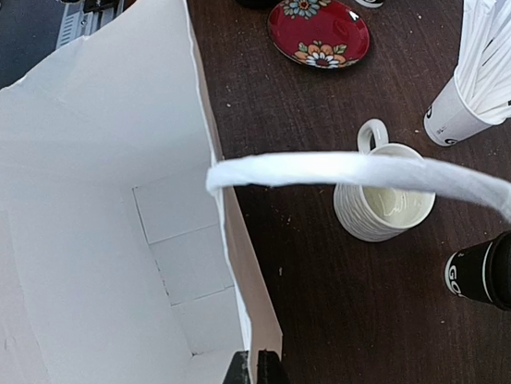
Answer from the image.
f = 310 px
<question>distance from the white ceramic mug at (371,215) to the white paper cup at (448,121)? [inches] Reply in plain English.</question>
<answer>The white ceramic mug at (371,215) and the white paper cup at (448,121) sit about 7.2 in from each other.</answer>
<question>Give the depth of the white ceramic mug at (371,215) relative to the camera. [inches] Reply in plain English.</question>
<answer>The range from the camera to the white ceramic mug at (371,215) is 11.4 in.</answer>
